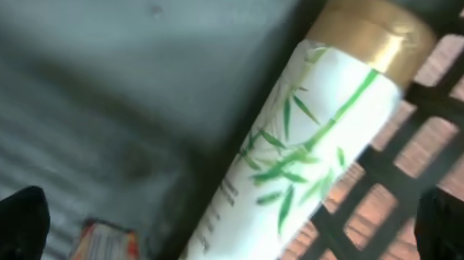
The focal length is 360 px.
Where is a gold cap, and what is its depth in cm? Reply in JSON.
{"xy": [363, 25], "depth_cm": 13.8}
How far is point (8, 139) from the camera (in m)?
0.17
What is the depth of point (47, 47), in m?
0.17
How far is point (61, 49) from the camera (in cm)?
16.9
